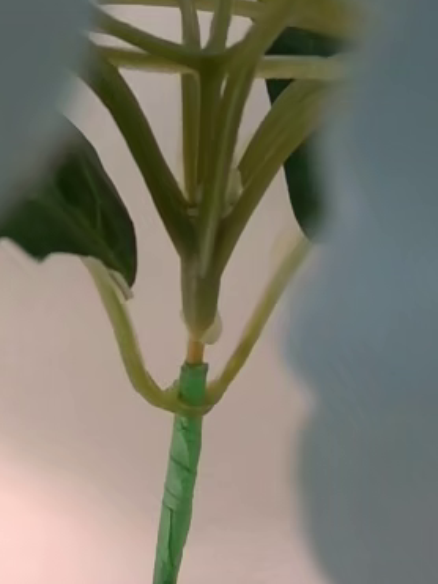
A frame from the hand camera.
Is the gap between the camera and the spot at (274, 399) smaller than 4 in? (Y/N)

N

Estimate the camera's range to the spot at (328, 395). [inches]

Around 5.8 in

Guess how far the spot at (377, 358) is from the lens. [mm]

Around 139 mm

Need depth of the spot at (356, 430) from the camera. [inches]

Around 5.9 in

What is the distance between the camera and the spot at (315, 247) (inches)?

Around 5.3 in

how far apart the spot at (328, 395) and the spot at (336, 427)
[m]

Around 0.008 m

